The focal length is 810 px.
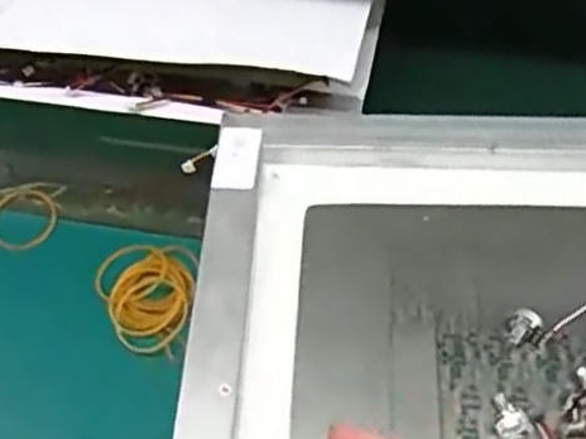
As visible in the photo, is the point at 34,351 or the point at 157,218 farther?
the point at 34,351

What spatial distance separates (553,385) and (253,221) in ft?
0.624

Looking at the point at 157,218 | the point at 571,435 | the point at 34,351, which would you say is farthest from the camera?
the point at 34,351

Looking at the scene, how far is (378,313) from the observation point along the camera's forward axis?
45.8 cm

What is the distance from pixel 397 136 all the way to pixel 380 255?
0.266 feet

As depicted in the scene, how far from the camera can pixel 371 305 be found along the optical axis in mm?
460

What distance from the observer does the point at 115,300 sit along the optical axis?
461 mm

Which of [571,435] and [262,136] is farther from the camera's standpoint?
[262,136]

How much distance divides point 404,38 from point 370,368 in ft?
1.054

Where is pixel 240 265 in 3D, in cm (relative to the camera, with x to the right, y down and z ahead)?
(-2.9, 2.6, 45.6)

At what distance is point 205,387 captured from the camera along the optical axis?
40.9cm

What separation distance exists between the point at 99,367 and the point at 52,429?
0.054m

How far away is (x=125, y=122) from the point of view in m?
0.552

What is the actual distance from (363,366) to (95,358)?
24.0 cm

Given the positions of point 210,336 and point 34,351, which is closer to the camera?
point 210,336

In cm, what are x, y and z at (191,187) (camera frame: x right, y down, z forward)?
(-6.5, -2.1, 51.9)

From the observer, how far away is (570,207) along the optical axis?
0.496m

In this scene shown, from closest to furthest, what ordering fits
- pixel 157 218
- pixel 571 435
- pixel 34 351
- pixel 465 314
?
pixel 571 435, pixel 465 314, pixel 157 218, pixel 34 351

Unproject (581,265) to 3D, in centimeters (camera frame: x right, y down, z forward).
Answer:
(17.0, 2.7, 48.0)

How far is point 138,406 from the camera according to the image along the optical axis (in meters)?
0.614

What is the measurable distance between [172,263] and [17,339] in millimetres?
151

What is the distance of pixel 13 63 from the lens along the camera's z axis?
1.856ft

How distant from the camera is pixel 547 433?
41.0 cm
